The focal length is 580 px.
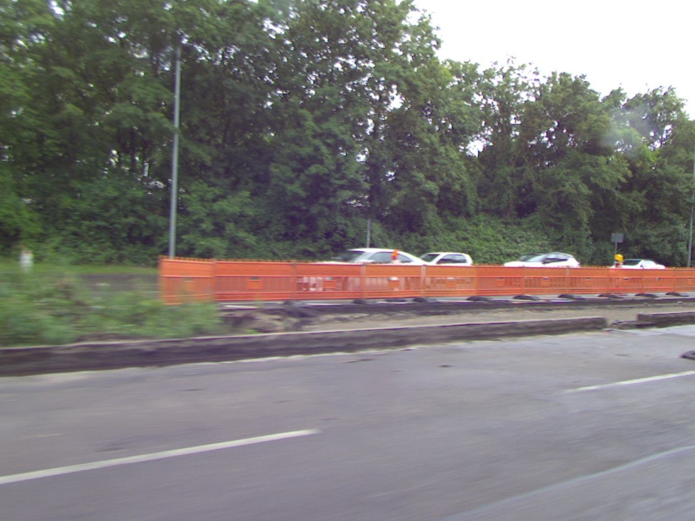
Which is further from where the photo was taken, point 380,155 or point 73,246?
point 380,155

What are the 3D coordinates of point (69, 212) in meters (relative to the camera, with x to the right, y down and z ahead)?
(-12.50, -2.10, 25.58)

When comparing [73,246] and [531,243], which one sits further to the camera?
[531,243]

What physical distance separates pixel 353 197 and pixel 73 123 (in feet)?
53.5

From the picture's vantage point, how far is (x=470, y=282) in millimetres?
18212

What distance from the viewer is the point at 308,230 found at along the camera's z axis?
101 feet

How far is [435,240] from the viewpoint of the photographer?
3435 centimetres

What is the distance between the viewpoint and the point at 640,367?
7960 millimetres

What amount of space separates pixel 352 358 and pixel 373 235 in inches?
932

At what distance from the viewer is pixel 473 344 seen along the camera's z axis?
10092mm

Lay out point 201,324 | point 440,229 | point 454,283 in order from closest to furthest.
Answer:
point 201,324 < point 454,283 < point 440,229

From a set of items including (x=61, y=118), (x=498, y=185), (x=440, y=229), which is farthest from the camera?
(x=498, y=185)

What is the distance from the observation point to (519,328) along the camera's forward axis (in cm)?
1221

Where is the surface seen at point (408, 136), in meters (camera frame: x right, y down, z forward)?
(3.89, -7.56, 36.63)

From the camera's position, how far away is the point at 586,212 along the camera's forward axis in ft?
150

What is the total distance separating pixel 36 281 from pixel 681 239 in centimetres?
4830

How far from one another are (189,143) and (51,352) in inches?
840

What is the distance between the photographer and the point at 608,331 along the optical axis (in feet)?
40.3

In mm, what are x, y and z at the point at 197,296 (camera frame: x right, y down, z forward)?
(-2895, 672, 11050)

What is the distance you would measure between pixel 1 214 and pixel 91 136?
36.0 feet

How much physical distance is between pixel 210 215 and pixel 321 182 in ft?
19.0

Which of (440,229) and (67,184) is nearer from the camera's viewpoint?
(67,184)

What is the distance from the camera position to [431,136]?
3324cm
